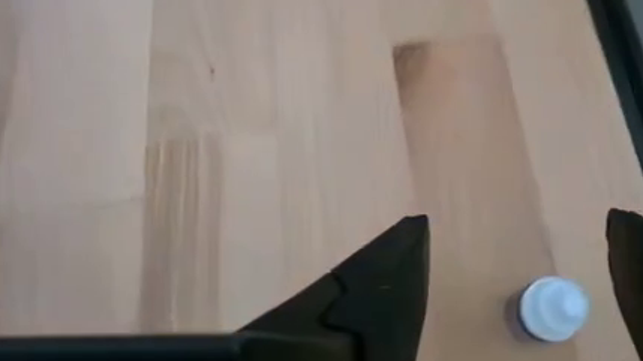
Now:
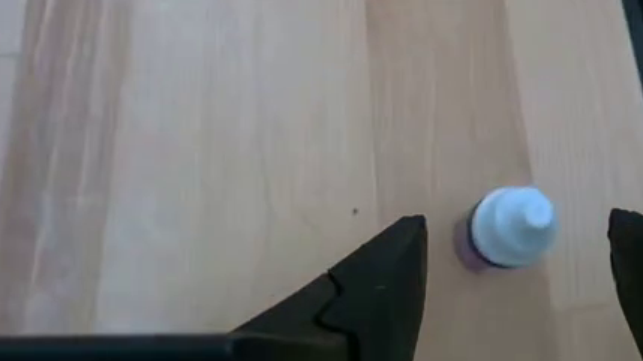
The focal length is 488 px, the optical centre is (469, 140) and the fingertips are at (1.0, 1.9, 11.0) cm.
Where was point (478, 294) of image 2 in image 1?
[524, 360]
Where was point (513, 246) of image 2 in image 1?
[553, 326]
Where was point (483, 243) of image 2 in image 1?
[528, 322]
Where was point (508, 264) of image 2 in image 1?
[549, 339]
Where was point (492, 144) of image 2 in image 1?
[520, 234]
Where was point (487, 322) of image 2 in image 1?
out of view
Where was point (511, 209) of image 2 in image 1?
[551, 300]
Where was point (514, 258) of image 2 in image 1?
[554, 335]
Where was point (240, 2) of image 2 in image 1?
[303, 137]
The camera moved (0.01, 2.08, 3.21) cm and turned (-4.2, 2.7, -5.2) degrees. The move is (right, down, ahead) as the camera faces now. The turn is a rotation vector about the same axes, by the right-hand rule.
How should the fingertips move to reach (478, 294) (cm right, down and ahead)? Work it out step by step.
In image 1: (524, 360)
Lens distortion: small, but the point shifts too little to triangulate reliably
Depth ≈ 13.6 cm
Right of the camera = (x - centre x) × depth / focal length = (478 - 469) × 13.6 / 488 = 0.3 cm
Down from the camera = (y - centre y) × depth / focal length = (294 - 140) × 13.6 / 488 = 4.3 cm
From the fingertips = (right, down, depth) - fingertips = (0.3, 4.3, 13.6) - (1.0, 1.9, 11.0) = (-0.7, 2.4, 2.6) cm
Is that point where the fingertips would close? no
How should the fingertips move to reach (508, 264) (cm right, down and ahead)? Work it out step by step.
In image 1: (549, 339)
Lens distortion: small
Corrected for the turn = (549, 339) rotated by (4.2, -2.7, 5.2) degrees = (508, 303)
Disparity in y = 303 - 264 = 39 px
Pixels from centre = 303 - 140 = 163 px
Depth = (focal length × move down - pixels from centre × move ahead) / disparity = (488 × 2.08 - 163 × 3.21) / 39 = (1015.04 - 523.23) / 39 = 491.81 / 39 = 12.6 cm
Right of the camera = (x - centre x) × depth / focal length = (508 - 469) × 12.6 / 488 = 1.0 cm
Down from the camera = (y - centre y) × depth / focal length = (264 - 140) × 12.6 / 488 = 3.2 cm
From the fingertips = (right, down, depth) - fingertips = (1.0, 3.2, 12.6) - (1.0, 1.9, 11.0) = (0.0, 1.3, 1.6) cm
Is that point where the fingertips would close? no
